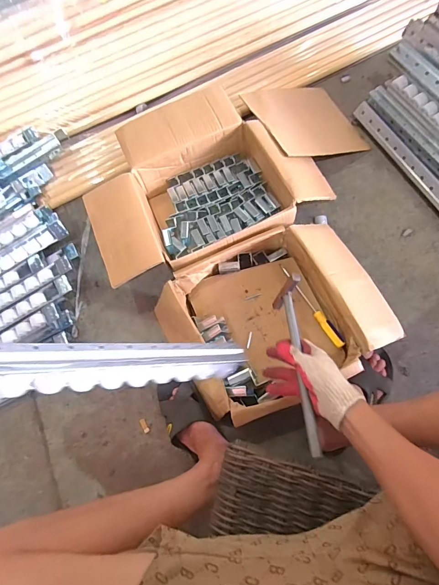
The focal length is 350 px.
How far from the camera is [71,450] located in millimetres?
775

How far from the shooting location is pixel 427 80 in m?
0.847

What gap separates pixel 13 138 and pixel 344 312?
1.004m

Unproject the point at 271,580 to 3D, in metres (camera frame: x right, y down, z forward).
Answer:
(0.061, 0.338, 0.406)

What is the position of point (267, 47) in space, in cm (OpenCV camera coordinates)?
(15.5, -79.9, 112.8)

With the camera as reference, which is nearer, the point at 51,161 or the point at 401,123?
the point at 401,123

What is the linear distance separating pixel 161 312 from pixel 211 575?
51.6 centimetres

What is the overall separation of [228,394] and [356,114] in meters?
0.853

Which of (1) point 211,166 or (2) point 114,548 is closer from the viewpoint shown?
(2) point 114,548

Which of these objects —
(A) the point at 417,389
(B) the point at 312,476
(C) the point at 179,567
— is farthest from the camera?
(A) the point at 417,389

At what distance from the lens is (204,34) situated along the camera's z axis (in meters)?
1.110

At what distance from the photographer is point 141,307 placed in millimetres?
868

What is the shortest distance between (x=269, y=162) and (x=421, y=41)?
0.537 m

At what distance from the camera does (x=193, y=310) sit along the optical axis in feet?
2.654

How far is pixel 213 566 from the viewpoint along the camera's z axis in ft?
1.402

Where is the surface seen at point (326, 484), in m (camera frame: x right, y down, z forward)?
(0.159, 0.287, 0.517)

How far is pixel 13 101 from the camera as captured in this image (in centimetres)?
106.7

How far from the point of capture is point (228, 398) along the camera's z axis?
66.0 cm

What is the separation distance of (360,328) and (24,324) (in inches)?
28.55

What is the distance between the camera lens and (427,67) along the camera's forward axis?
846 mm

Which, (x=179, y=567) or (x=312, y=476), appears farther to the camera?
(x=312, y=476)

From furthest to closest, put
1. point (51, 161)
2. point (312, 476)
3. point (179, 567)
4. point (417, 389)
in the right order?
point (51, 161) > point (417, 389) > point (312, 476) > point (179, 567)

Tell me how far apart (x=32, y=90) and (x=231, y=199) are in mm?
748
